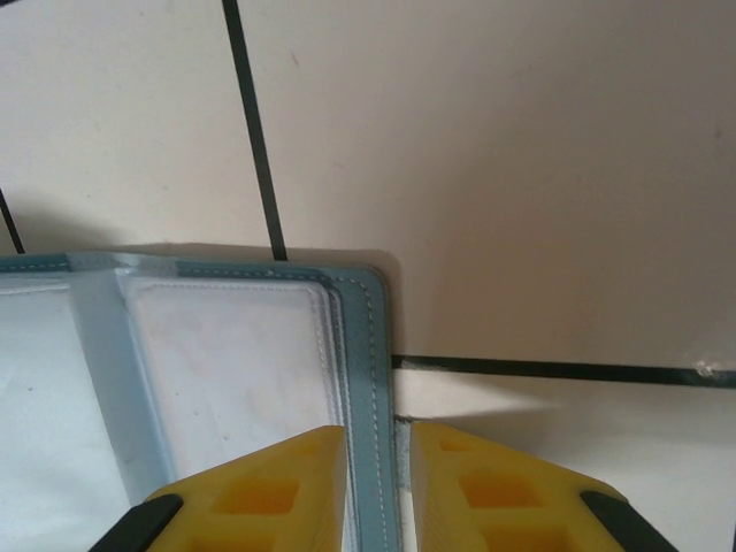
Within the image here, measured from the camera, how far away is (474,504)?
0.070 m

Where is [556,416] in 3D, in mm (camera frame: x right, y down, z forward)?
(42, 30, 101)

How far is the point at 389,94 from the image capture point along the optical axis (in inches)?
3.57

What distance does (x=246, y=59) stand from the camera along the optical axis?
3.89 inches

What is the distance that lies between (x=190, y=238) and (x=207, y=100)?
0.118 ft

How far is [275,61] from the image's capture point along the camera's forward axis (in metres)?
0.097

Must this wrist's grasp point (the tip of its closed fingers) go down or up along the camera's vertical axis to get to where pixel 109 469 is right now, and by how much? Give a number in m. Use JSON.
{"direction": "down", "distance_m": 0.026}

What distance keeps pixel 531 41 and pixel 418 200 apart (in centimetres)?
3.5

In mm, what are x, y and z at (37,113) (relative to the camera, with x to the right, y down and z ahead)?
(-92, -47, 126)

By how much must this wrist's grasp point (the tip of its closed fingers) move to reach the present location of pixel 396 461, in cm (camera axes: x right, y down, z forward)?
(0.6, 1.4, 2.8)

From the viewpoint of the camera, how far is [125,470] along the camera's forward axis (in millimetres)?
144

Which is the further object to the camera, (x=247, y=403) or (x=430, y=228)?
(x=247, y=403)

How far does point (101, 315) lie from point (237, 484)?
0.086 metres

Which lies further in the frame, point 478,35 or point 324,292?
point 324,292

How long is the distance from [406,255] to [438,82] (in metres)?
0.036

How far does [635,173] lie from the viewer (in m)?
0.080

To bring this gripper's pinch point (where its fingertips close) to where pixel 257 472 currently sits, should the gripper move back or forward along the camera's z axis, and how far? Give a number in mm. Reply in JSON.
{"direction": "back", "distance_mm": 23}

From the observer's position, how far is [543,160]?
0.278 ft

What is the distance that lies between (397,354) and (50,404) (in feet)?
0.358

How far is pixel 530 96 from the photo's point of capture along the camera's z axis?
8.2 centimetres

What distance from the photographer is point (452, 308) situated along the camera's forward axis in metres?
0.101

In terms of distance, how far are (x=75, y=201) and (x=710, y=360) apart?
163mm

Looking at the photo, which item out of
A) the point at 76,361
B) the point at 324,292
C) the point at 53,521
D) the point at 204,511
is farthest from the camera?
the point at 53,521

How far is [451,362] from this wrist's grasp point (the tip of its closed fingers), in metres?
0.027

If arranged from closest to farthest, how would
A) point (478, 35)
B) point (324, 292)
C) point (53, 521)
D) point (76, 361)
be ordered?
point (478, 35), point (324, 292), point (76, 361), point (53, 521)

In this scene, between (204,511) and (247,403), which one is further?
(247,403)

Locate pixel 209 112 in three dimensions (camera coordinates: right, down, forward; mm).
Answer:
(-37, -40, 106)
